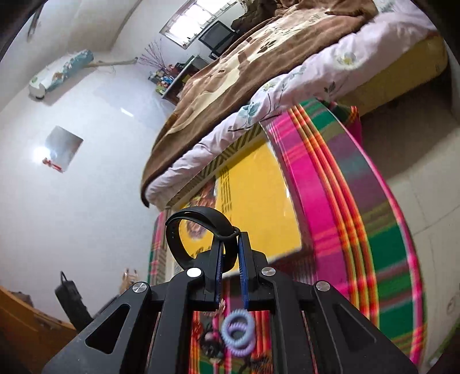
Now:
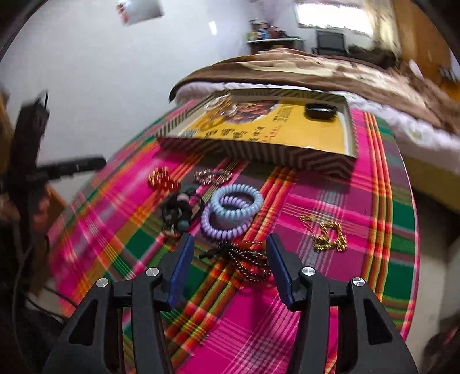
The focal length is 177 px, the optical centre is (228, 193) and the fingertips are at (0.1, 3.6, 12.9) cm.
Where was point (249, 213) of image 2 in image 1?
[249, 336]
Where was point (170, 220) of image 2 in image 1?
[208, 354]
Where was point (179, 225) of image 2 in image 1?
[217, 355]
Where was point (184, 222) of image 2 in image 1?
[219, 353]
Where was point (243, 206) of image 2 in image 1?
[243, 329]
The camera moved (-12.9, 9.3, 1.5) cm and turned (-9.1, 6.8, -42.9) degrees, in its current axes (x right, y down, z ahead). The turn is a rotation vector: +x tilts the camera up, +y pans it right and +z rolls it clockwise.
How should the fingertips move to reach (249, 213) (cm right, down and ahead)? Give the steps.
Same point in image 1: (249, 336)
Lens distortion: too large to triangulate
Depth by eye ≈ 16.4 cm
Right of the camera = (x − centre x) × depth ÷ focal length = (249 − 228) × 16.4 ÷ 177 = 1.9 cm
Down from the camera = (y − centre y) × depth ÷ focal length = (213 − 193) × 16.4 ÷ 177 = 1.9 cm
From the fingertips = (right, down, depth) − fingertips = (1.9, 1.9, 16.4) − (0.1, 3.6, 12.9) = (1.8, -1.7, 3.5) cm
Would closing now pinch that exact spot? no
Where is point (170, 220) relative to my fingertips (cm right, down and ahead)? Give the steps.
Same point in image 1: (208, 354)
Lens distortion: too large to triangulate
Depth by eye ≈ 17.9 cm
Right of the camera ≈ -6.2 cm
Down from the camera ≈ 2.9 cm
From the fingertips = (right, down, depth) − fingertips = (-6.2, 2.9, 17.9) − (0.1, 3.6, 12.9) = (-6.3, -0.7, 5.0) cm
Would closing now pinch that exact spot? no
